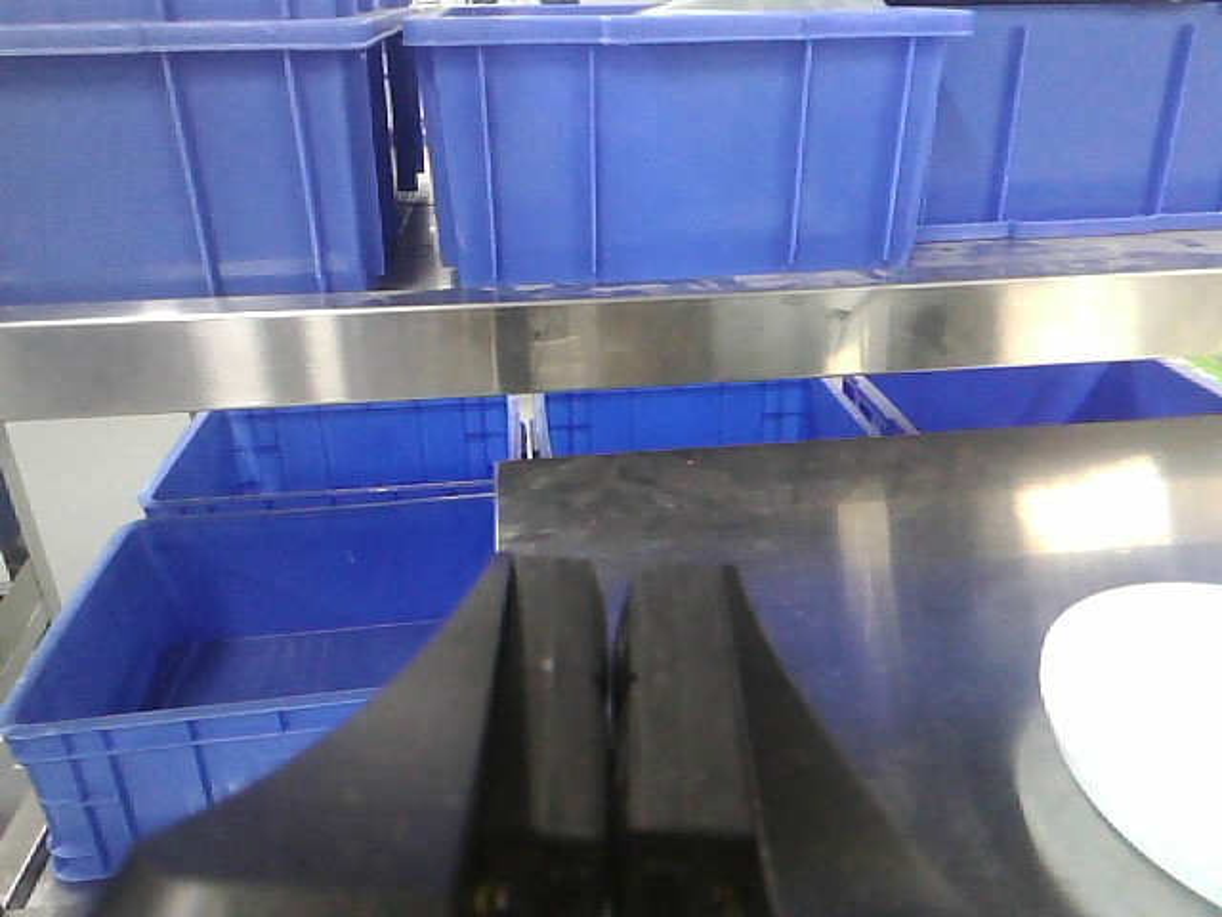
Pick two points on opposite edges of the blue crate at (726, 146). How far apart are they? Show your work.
Actual size ≈ 32.9 cm
Endpoints: (430, 146), (928, 146)
Size in the image = 928 - 430 = 498 px
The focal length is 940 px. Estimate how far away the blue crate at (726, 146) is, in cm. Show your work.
Depth = focal length × actual size / size in the image = 940 × 32.9 / 498 = 62.1 cm
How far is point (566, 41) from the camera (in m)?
0.561
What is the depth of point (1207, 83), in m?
0.725
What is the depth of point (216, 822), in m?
0.064
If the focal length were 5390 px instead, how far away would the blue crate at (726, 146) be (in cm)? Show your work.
Depth = focal length × actual size / size in the image = 5390 × 32.9 / 498 = 356.1 cm
